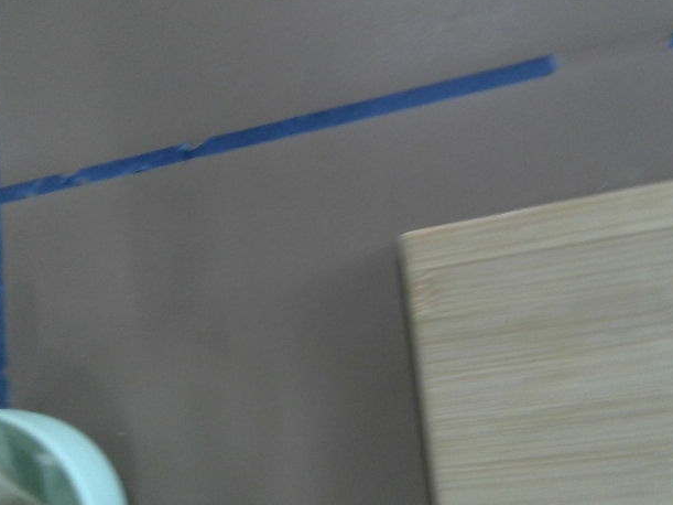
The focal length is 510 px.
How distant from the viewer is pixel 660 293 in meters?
0.22

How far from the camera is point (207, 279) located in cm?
27.9

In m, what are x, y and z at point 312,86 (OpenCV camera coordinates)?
(-0.013, -0.091, 0.278)

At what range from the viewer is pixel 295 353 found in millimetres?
267

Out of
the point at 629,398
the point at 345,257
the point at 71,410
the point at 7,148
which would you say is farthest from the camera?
the point at 7,148

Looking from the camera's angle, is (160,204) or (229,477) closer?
(229,477)

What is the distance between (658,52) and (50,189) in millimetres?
338

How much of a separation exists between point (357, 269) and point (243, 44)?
0.14 metres

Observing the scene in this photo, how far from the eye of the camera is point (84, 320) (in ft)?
0.95

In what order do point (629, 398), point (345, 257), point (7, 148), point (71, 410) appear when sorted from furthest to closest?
1. point (7, 148)
2. point (71, 410)
3. point (345, 257)
4. point (629, 398)

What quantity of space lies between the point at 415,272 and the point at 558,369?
0.247ft

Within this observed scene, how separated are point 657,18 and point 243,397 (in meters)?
0.28

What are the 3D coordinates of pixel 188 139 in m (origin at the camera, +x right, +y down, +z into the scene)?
(-0.084, -0.064, 0.289)

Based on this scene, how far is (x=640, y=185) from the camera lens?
243 millimetres

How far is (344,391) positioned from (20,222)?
21.7 centimetres

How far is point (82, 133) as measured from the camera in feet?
0.99

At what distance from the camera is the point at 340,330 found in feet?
0.86

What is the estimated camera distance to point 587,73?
25.2 cm

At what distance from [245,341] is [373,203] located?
0.329ft

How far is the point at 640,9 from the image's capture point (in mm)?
250

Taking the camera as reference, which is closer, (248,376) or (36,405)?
(248,376)

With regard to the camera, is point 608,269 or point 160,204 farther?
point 160,204

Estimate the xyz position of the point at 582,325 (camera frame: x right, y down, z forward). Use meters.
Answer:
(0.108, 0.032, 0.224)
